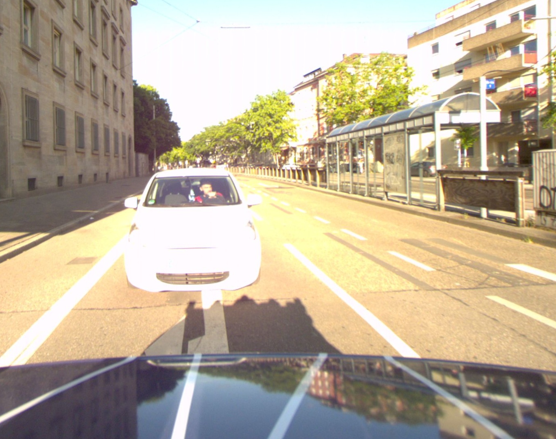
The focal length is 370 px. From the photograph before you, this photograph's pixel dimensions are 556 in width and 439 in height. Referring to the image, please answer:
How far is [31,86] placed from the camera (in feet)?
45.0

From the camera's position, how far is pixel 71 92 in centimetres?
1854

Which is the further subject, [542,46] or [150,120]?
[150,120]

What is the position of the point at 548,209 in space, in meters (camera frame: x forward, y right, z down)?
(7.76, 4.58, -0.26)

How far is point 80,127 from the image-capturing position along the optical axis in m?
20.1

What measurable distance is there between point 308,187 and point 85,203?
1203 cm

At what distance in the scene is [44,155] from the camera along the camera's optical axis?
1528cm

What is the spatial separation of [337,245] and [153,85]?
57727 millimetres

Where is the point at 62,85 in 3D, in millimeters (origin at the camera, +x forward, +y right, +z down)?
(17202, -11526, -7063)

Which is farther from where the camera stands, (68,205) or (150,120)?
(150,120)

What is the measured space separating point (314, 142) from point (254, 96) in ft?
44.4

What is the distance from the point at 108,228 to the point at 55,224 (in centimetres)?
157

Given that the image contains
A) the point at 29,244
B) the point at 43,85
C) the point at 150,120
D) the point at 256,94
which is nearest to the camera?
the point at 29,244

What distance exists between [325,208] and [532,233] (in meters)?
5.94

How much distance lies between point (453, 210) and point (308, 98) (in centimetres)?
5830

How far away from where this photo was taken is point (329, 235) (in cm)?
876

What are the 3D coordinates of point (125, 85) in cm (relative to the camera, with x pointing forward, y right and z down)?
(3310, -1513, -1310)

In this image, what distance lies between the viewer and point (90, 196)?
55.7 ft

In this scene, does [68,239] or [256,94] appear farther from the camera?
[256,94]

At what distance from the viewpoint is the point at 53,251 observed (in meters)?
6.95

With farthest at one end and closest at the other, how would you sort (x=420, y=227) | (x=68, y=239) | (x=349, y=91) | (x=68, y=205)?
(x=349, y=91), (x=68, y=205), (x=420, y=227), (x=68, y=239)

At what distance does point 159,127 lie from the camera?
165 feet

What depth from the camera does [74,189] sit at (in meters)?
19.4
